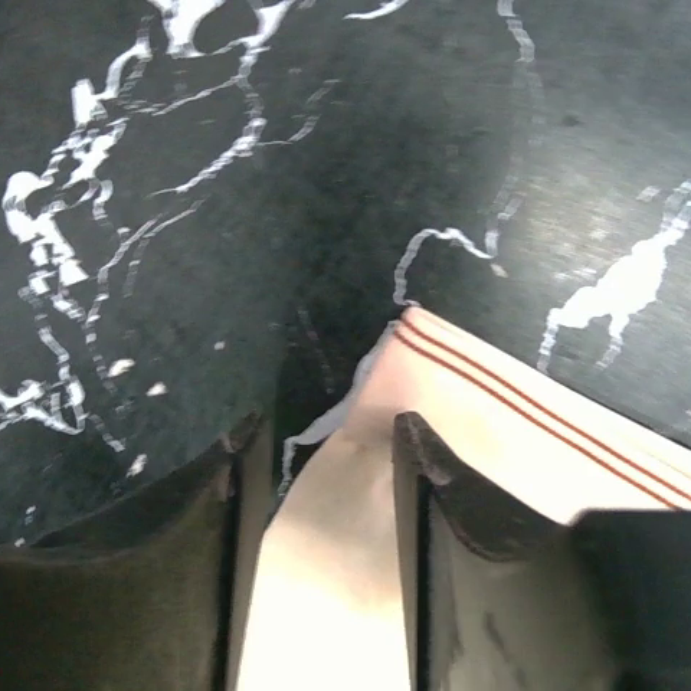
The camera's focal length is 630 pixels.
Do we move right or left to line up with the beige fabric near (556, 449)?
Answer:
Right
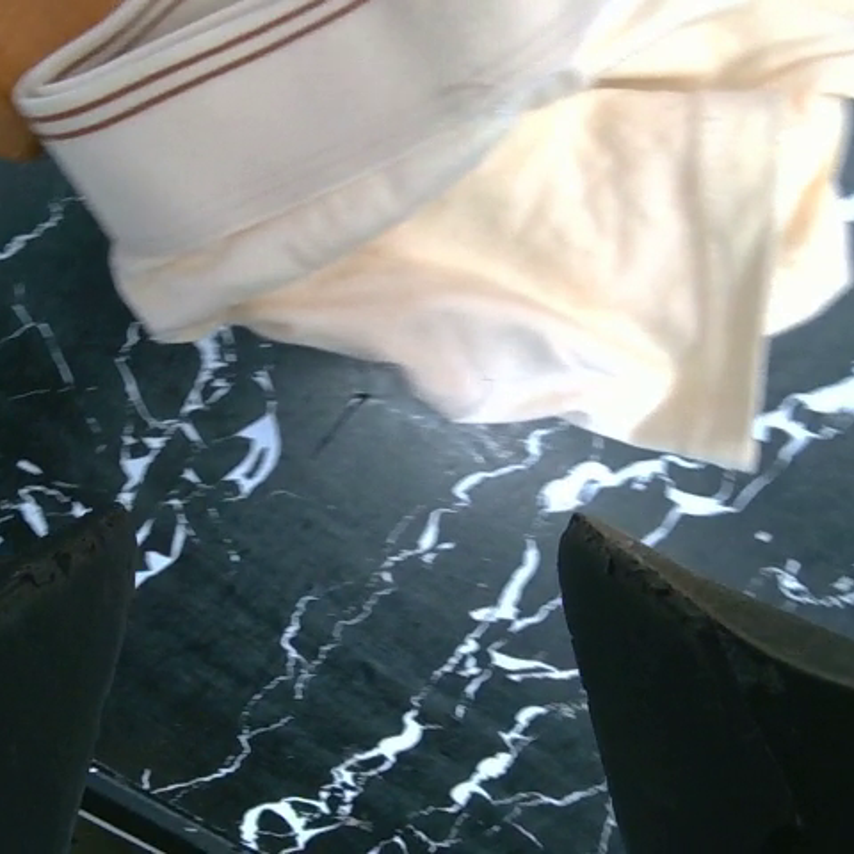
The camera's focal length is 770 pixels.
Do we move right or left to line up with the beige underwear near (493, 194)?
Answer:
Right
